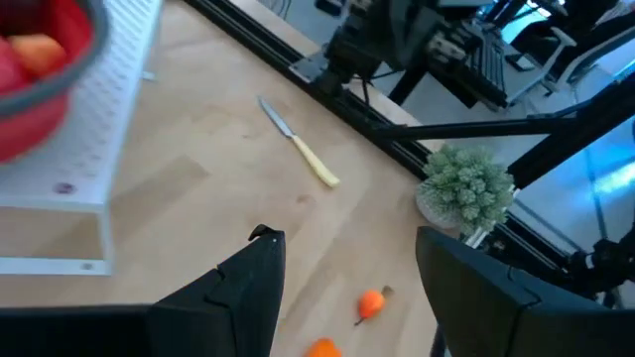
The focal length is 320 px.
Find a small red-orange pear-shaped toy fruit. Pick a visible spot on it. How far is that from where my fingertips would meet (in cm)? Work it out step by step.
Where the fingertips would meet: pixel (349, 237), depth: about 11.0 cm
Small red-orange pear-shaped toy fruit: pixel (371, 302), depth: about 39.5 cm
Ahead = object depth - fingertip depth = 39.5 - 11.0 = 28.5 cm
Right of the fingertips: about 5.3 cm
Down from the fingertips: about 13.1 cm
Total distance = sqrt(ahead^2 + right^2 + down^2) = sqrt(28.5^2 + 5.3^2 + 13.1^2) = 31.8 cm
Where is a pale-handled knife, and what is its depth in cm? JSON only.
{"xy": [322, 173], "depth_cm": 50.7}
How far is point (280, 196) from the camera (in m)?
0.46
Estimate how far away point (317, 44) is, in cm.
75.6
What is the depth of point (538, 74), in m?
1.16
